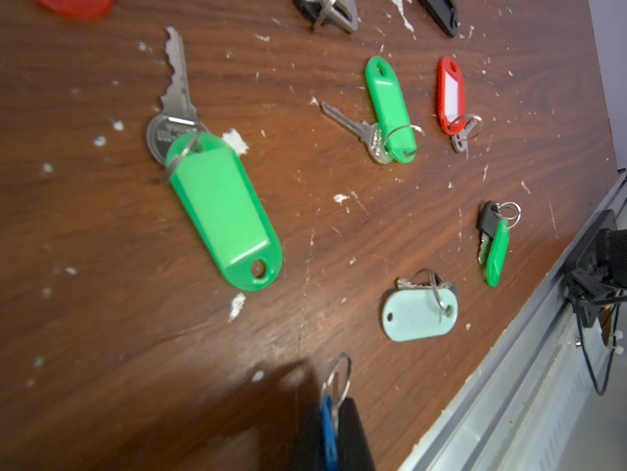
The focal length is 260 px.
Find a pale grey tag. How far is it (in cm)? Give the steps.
Location: (420, 311)
Edges: (417, 289), (422, 338)
Size in the image = √((422 − 417)² + (338 − 289)²) = 49 px
True size ≈ 2.3 cm
Distance = focal length × true size ÷ size in the image = 260 × 2.3 ÷ 49 = 12.2 cm
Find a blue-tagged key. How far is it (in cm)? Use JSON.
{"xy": [328, 411], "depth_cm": 8.3}
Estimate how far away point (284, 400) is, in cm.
9.2
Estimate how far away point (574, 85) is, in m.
0.339
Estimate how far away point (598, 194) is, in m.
0.367
